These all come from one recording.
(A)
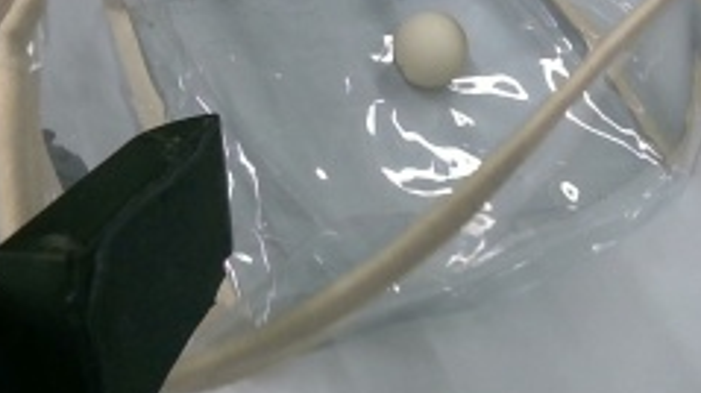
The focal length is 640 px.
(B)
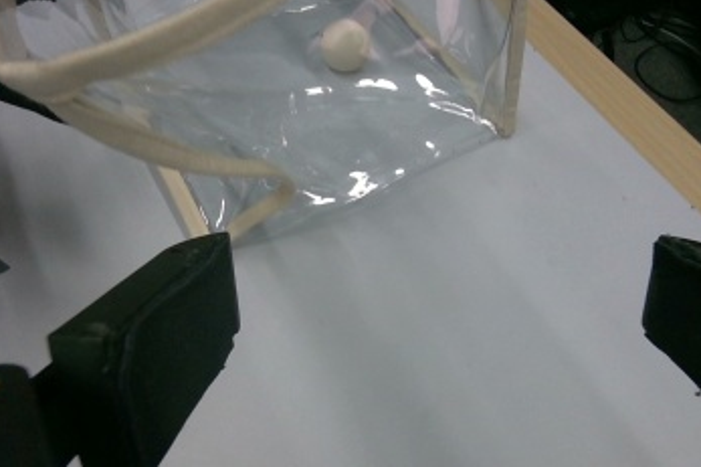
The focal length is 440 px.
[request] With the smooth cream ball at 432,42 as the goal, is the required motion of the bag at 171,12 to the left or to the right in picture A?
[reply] right
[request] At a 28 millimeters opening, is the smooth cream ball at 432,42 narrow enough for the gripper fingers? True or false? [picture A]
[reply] false
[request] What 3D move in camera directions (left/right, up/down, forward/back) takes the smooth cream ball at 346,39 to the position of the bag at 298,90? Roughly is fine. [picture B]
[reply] 35 millimeters left, 51 millimeters down, 26 millimeters back
